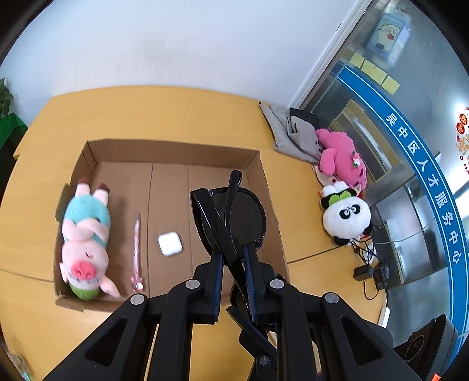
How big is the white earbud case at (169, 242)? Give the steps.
Physical size ≈ 4.7 cm
Edge pixels: (167, 232), (173, 255)
Size in pixels = √((173 - 167)² + (255 - 232)²) = 24 px
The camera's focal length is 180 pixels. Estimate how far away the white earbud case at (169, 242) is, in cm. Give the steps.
Depth = focal length × physical size / size in pixels = 180 × 4.7 / 24 = 35.2 cm
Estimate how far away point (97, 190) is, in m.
0.268
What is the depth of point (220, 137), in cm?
57.2
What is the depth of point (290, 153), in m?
0.655
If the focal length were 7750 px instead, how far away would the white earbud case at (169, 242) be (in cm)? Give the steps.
Depth = focal length × physical size / size in pixels = 7750 × 4.7 / 24 = 1517.7 cm
